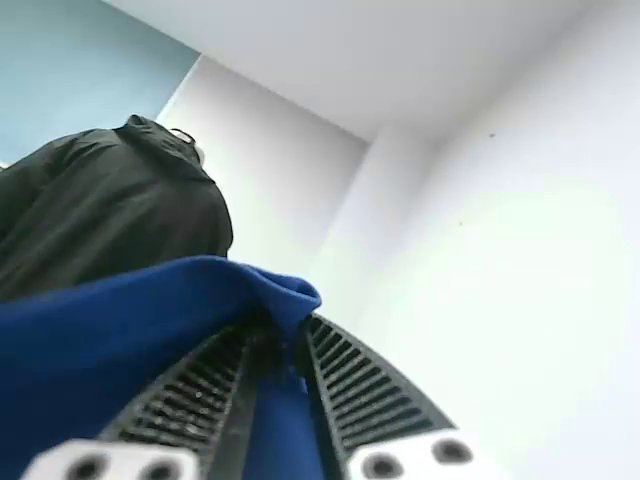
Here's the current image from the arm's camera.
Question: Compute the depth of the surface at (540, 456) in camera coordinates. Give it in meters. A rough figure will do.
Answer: Its depth is about 0.53 m.

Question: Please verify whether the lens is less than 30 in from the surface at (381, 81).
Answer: Nope.

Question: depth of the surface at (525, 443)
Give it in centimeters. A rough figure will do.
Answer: Roughly 56 cm from the viewpoint.

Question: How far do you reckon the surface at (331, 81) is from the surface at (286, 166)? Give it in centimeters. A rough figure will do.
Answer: They're about 33 cm apart.

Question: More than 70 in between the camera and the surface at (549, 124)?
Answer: Nope.

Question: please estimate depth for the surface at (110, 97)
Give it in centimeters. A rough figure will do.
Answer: Roughly 155 cm.

